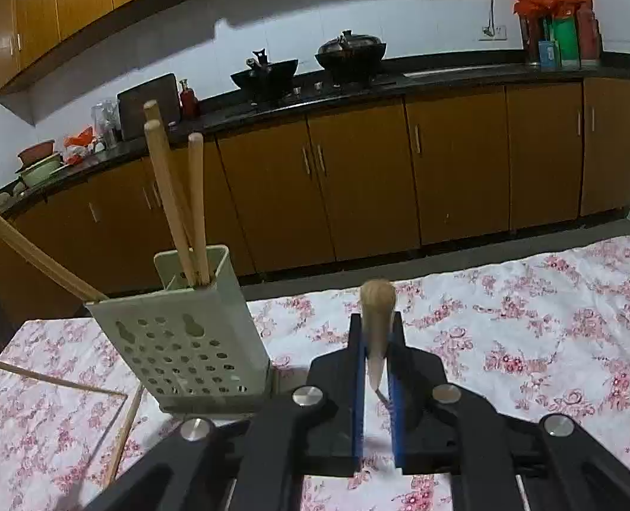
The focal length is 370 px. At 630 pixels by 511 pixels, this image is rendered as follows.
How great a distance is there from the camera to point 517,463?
0.058 m

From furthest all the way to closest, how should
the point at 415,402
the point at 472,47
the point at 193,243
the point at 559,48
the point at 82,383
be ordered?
the point at 472,47 → the point at 559,48 → the point at 82,383 → the point at 193,243 → the point at 415,402

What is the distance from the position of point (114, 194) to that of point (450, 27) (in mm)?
1898

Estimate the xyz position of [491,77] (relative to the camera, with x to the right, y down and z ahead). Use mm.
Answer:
(669, -699, 1177)

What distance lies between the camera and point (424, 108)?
1.272 m

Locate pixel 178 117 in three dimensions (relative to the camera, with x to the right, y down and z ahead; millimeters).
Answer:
(-799, -758, 1870)

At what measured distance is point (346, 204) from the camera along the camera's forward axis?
59.04 inches

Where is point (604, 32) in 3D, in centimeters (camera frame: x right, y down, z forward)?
(144.6, -116.6, 116.8)

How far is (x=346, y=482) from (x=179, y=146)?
1.484 meters

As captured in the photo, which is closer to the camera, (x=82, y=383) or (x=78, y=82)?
(x=82, y=383)

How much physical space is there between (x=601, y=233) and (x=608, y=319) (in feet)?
5.001

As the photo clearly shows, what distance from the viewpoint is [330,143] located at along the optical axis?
137.7 cm

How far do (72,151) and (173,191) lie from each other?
2.387m

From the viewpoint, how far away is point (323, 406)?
7.9 centimetres

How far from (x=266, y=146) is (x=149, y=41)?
117.7 cm

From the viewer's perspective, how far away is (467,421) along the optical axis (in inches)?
2.62

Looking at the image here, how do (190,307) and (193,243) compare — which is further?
(190,307)

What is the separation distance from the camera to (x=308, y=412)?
0.250ft

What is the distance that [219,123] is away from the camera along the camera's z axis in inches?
55.11

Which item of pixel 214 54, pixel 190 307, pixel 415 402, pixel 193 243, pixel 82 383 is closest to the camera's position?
pixel 415 402

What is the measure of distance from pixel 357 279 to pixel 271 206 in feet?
1.601

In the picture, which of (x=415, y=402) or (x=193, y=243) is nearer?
(x=415, y=402)

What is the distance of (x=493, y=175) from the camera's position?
1.370m
